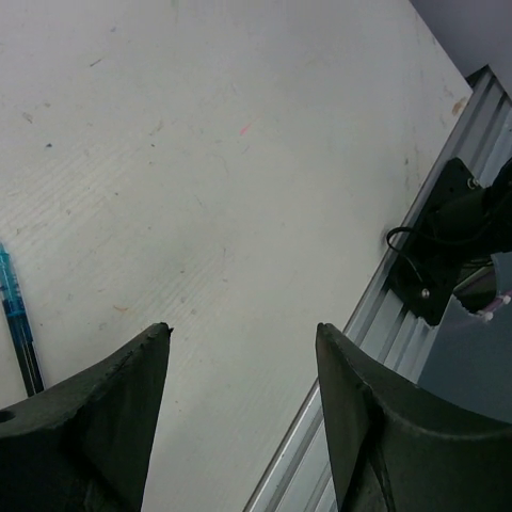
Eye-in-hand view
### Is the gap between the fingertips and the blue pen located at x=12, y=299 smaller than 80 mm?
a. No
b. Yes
a

